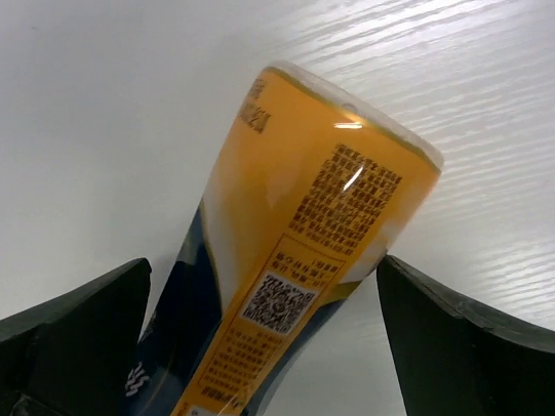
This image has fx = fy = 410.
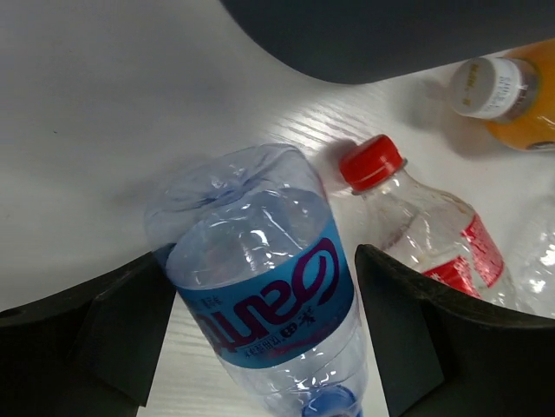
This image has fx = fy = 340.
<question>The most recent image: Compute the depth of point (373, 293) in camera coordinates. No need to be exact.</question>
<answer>roughly 5 inches</answer>
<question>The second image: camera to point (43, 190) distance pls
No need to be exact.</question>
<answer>roughly 5 inches</answer>
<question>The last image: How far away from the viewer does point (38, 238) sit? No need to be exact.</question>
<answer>roughly 5 inches</answer>
